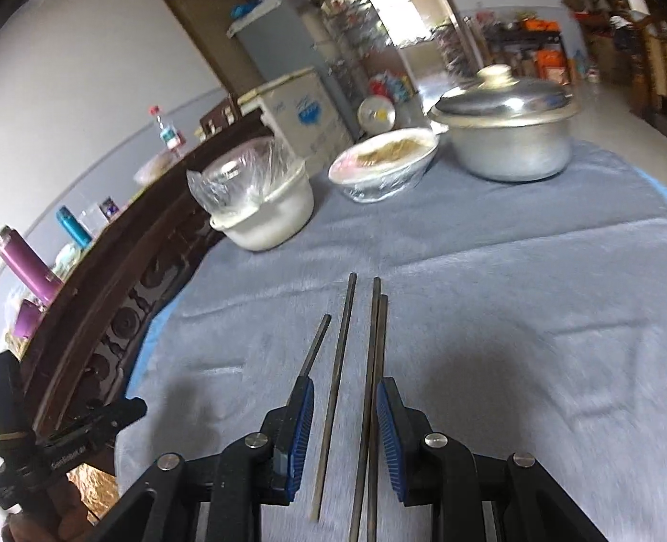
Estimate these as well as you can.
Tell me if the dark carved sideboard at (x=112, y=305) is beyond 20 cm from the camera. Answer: yes
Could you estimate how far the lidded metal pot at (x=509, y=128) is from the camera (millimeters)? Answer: It's 251 mm away.
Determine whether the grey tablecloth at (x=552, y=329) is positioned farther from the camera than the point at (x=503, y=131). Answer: no
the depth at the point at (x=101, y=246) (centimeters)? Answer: That's 38.8 cm.
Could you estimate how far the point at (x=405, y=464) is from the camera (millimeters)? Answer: It's roughly 67 mm from the lens.
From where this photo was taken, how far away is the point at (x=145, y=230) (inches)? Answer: Estimated at 18.7 in.
